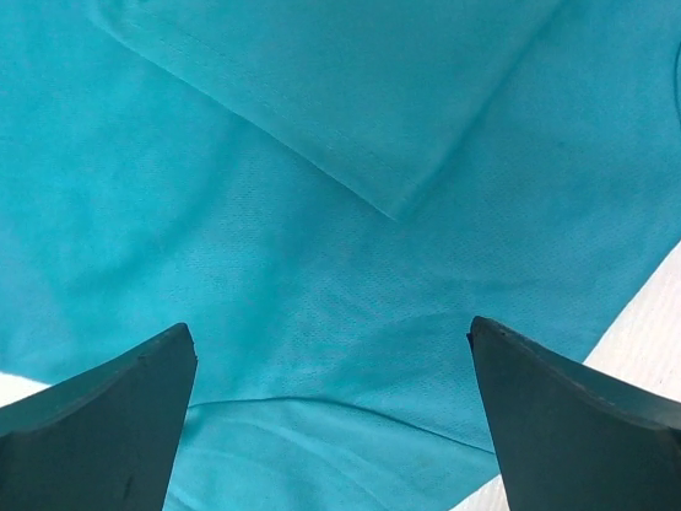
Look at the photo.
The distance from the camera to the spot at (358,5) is 17.3 centimeters.
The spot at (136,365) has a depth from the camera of 10.8 centimeters.
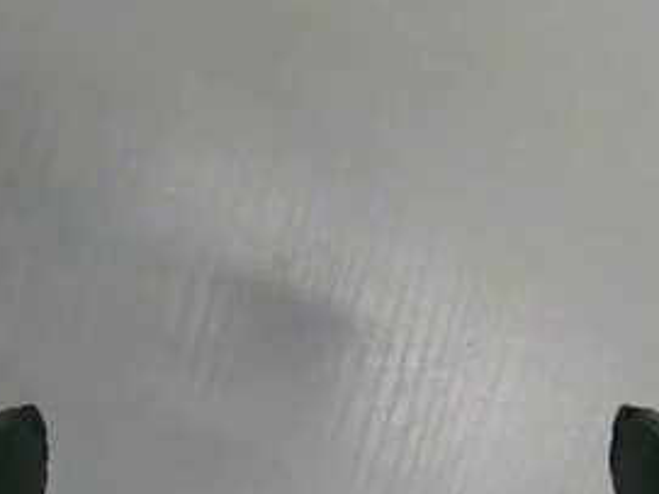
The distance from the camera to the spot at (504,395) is 23.0 centimeters.
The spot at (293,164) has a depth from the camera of 21.7 centimeters.
